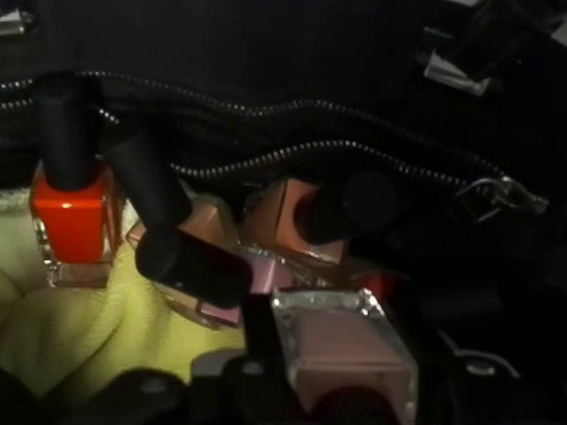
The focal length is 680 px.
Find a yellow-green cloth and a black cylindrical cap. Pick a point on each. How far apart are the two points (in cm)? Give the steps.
Yellow-green cloth: pixel (64, 337), depth ≈ 24.0 cm
Black cylindrical cap: pixel (183, 261), depth ≈ 19.3 cm
Gap in the image plane ≈ 5.2 cm
Depth gap = 24.0 - 19.3 = 4.7 cm
Total distance = sqrt(gap in the image plane^2 + depth gap^2) = sqrt(5.2^2 + 4.7^2) = 7.0 cm
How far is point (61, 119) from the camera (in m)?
0.205
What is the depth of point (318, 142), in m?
0.214
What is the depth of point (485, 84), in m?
0.177
